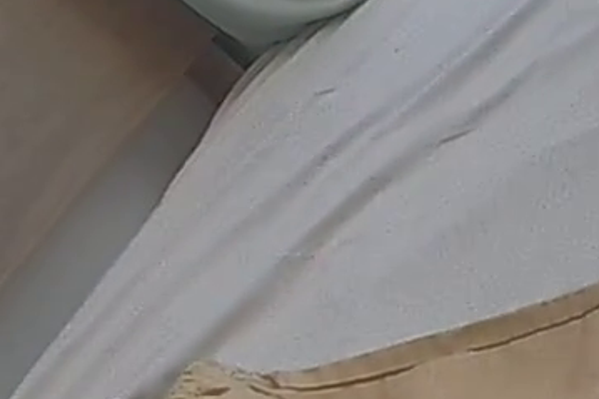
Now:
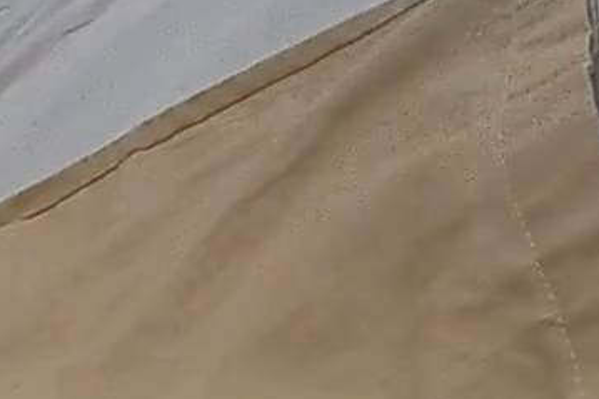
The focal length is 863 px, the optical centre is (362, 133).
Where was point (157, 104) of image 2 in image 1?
out of view
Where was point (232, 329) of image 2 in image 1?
out of view
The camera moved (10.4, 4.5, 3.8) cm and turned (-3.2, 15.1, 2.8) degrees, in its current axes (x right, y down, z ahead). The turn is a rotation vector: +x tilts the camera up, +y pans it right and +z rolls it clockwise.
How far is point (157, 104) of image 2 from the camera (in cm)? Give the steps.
In image 1: out of view, so can't triangulate
Estimated depth: about 38.8 cm
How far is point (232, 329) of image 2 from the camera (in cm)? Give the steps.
In image 1: out of view, so can't triangulate
Estimated depth: about 21.4 cm
